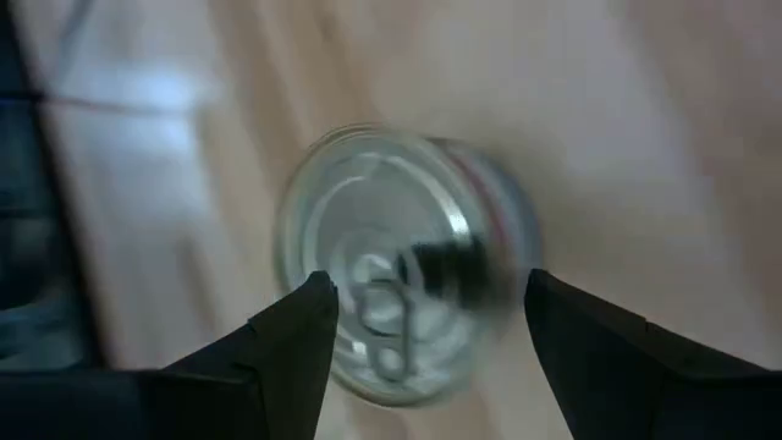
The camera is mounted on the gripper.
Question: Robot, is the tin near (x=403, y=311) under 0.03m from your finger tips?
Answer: yep

